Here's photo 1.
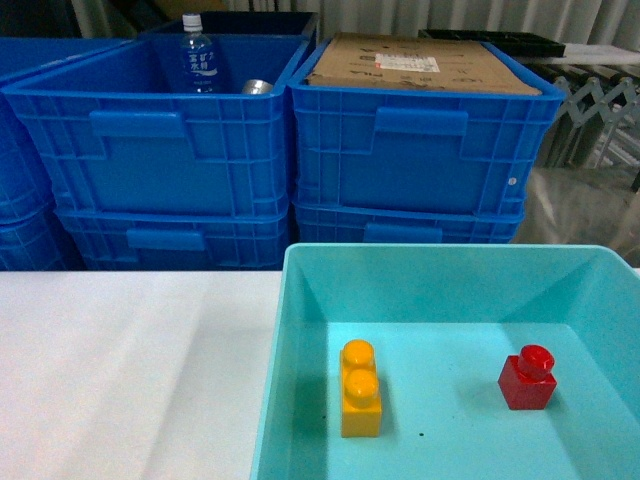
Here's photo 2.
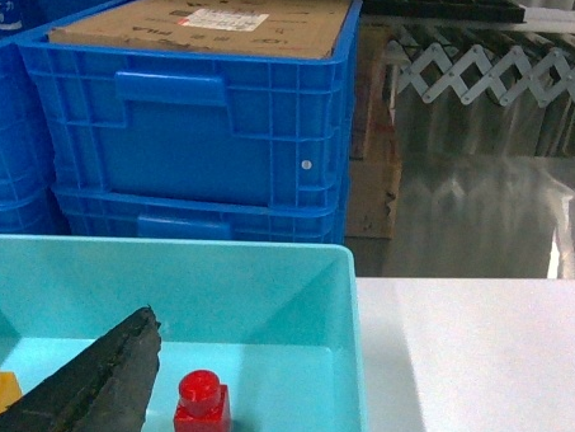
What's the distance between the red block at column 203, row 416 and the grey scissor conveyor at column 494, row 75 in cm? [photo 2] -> I'd say 130.1 centimetres.
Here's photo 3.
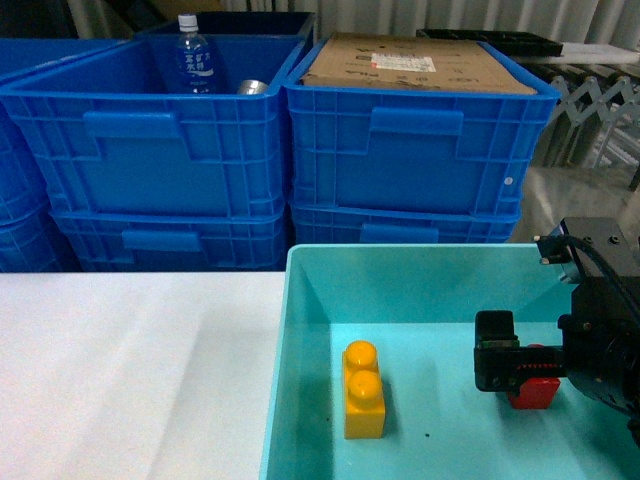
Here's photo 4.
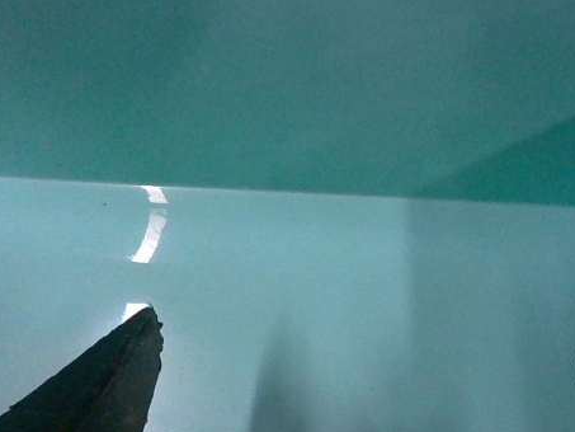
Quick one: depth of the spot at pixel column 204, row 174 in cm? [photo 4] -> About 15.3 centimetres.
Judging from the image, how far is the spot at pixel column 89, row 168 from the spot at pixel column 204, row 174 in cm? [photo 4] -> Estimated: 3.7 centimetres.
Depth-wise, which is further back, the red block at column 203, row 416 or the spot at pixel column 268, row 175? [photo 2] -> That would be the spot at pixel column 268, row 175.
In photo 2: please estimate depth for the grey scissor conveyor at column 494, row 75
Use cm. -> 135.6 centimetres, roughly.
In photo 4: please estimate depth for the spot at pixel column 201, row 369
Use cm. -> Around 13.7 centimetres.
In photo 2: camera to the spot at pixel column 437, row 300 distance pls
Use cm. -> Close to 49.7 centimetres.
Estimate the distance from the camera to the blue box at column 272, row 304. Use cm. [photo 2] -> 41.9 centimetres or so.
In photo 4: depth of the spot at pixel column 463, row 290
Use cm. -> 13.7 centimetres or so.
